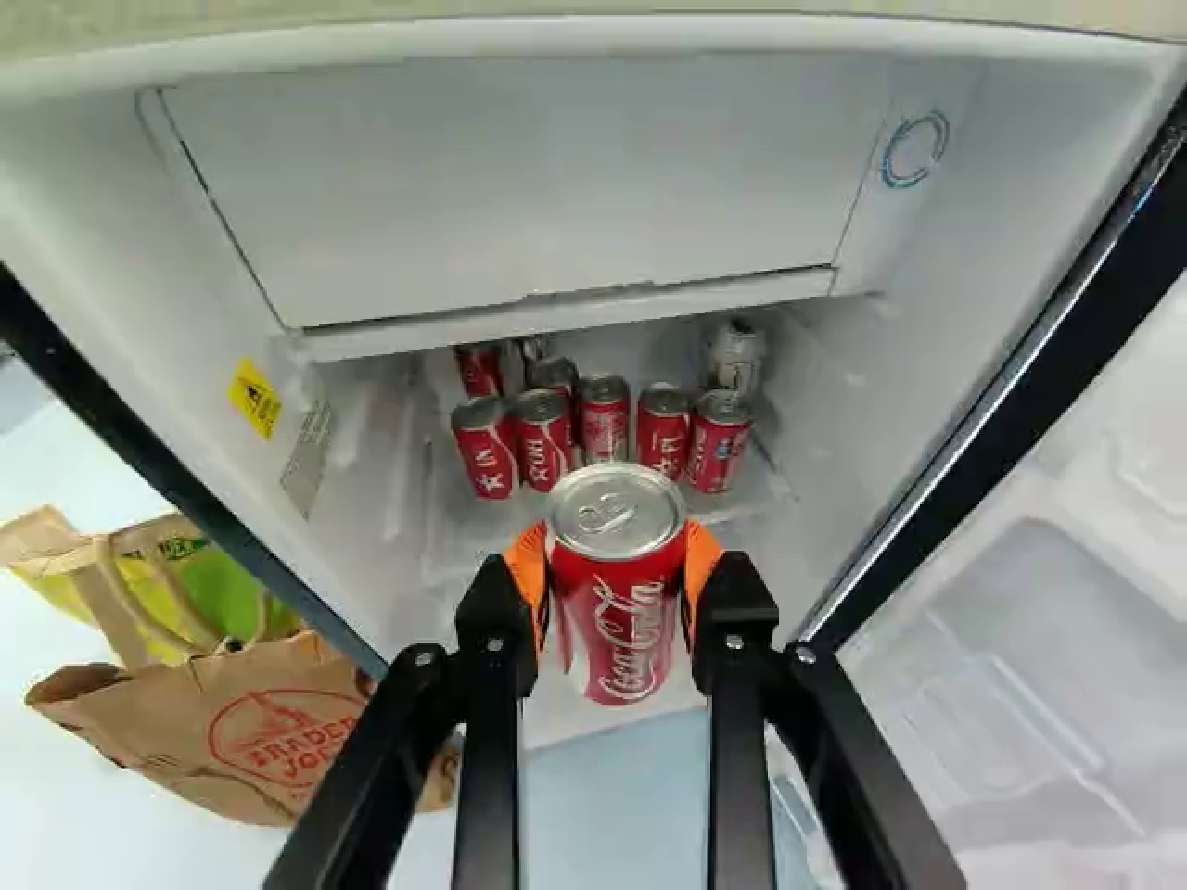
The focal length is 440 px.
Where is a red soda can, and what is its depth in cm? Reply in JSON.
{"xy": [724, 408], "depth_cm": 42.8}
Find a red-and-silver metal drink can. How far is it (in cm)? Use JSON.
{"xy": [616, 514], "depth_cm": 17.4}
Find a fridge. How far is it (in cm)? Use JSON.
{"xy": [273, 208], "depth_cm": 18.3}
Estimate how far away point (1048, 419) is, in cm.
23.6
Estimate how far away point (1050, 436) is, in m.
0.19
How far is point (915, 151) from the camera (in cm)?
24.1
